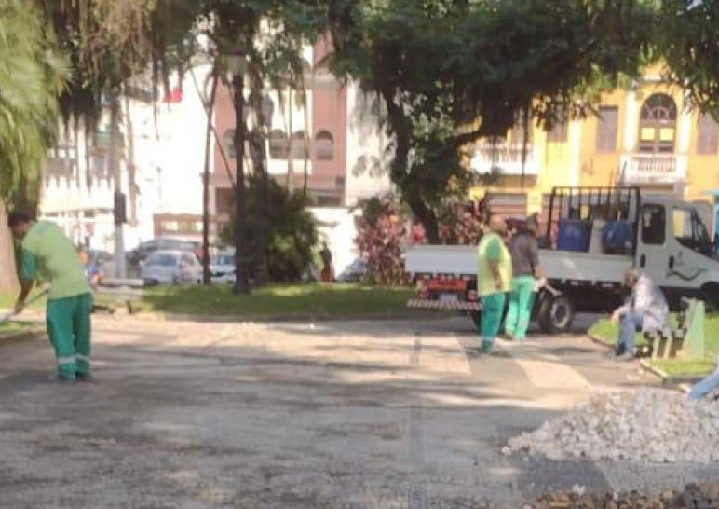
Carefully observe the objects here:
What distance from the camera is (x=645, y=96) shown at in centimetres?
4394

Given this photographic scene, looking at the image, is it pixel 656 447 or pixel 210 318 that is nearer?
pixel 656 447

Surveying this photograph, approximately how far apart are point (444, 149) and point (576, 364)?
12452 mm

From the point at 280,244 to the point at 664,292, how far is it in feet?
43.8

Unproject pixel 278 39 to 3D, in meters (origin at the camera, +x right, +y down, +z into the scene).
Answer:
(-1.72, -4.57, 24.30)

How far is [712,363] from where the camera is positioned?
548 inches

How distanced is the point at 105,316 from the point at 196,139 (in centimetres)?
3638

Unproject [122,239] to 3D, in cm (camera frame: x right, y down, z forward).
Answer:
(-867, -56, 4137)

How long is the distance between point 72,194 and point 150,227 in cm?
433

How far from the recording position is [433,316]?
74.7 ft

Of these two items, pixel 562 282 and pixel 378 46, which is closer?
pixel 562 282

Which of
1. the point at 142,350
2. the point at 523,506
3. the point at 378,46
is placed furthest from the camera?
the point at 378,46

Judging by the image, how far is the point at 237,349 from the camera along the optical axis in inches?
615

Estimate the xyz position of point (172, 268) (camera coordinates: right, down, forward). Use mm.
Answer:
(-6242, 456, 37785)

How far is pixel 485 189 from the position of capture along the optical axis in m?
38.9

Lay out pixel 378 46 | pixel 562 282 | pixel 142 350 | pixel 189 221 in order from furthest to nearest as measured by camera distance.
1. pixel 189 221
2. pixel 378 46
3. pixel 562 282
4. pixel 142 350

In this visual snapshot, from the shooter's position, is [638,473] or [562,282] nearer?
[638,473]

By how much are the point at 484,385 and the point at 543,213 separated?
40.0ft

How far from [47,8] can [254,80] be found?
228 inches

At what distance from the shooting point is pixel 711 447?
823 centimetres

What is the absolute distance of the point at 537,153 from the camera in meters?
45.9

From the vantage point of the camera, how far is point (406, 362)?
14128 mm

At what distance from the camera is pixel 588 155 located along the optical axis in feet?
149
